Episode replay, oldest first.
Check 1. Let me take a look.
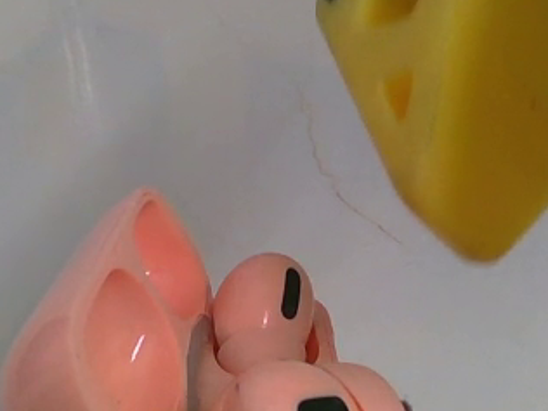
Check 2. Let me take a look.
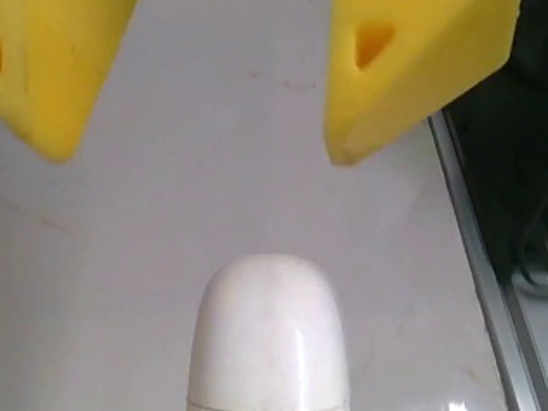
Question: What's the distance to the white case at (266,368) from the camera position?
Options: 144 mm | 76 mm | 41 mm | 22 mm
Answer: 76 mm

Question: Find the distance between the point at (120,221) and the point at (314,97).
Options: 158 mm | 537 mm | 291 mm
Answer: 158 mm

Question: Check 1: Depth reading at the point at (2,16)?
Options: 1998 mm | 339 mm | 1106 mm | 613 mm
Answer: 613 mm

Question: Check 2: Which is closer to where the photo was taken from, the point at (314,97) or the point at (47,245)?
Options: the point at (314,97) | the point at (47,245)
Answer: the point at (47,245)

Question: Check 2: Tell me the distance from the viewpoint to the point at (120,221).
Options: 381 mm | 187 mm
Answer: 381 mm

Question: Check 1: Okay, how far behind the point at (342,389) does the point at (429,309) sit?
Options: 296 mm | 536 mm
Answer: 296 mm

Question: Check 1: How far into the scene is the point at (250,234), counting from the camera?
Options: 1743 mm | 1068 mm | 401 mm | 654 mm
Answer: 401 mm

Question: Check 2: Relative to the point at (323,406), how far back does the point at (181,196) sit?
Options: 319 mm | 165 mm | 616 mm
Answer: 319 mm

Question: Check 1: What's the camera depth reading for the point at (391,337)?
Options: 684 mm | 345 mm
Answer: 345 mm

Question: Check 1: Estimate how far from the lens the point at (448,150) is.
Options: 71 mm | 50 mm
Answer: 71 mm

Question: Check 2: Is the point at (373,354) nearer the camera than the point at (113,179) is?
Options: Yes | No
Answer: Yes

